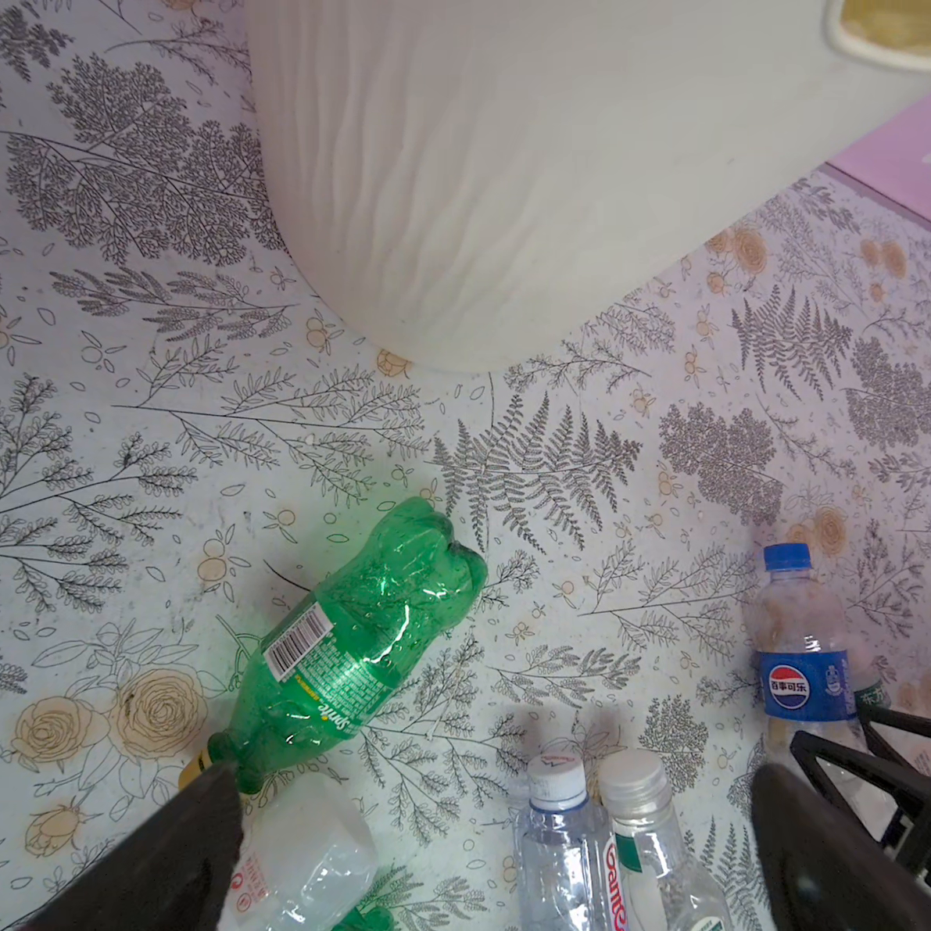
### Does the green bottle at (342, 653) lie on the left-hand or right-hand side of the gripper?
Left.

### How far left/right must the TCP travel to sit in line with the white-labelled bottle at (671, 890)?
Right 3.8 inches.

### Which way, up or down in the wrist camera picture, should the jaws move so they point straight at the white-labelled bottle at (671, 890)?
Down.

